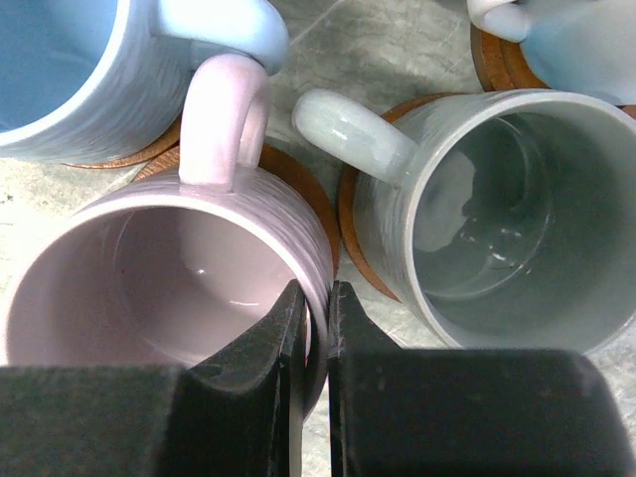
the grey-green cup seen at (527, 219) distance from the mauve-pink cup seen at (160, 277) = 18 cm
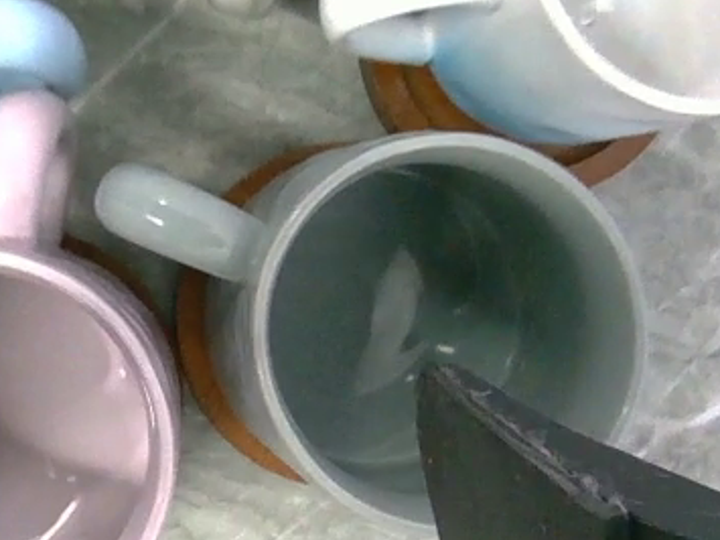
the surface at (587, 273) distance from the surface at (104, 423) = 14 cm
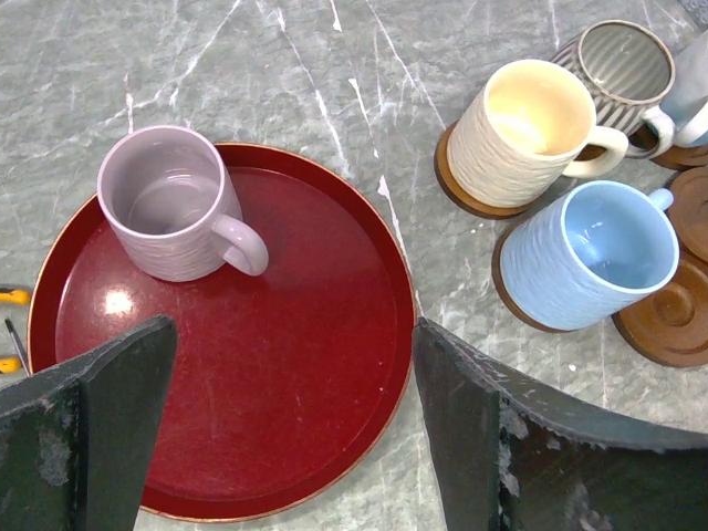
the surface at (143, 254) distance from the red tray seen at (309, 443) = 19 cm
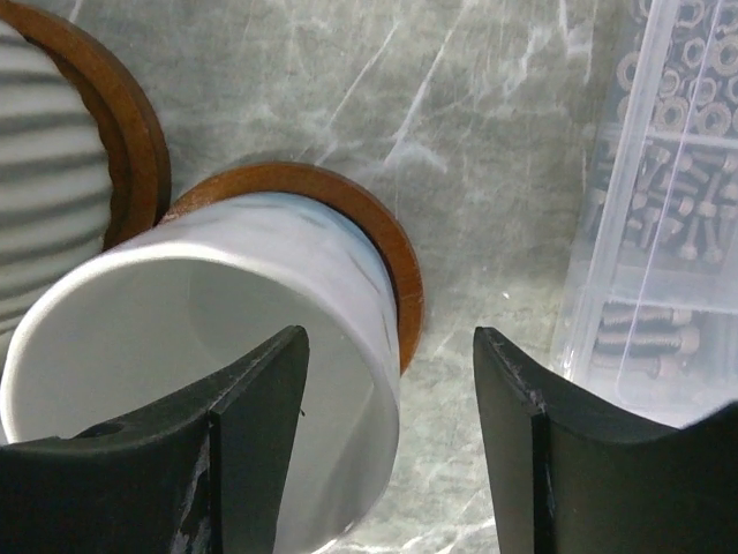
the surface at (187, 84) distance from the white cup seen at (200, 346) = 10 cm
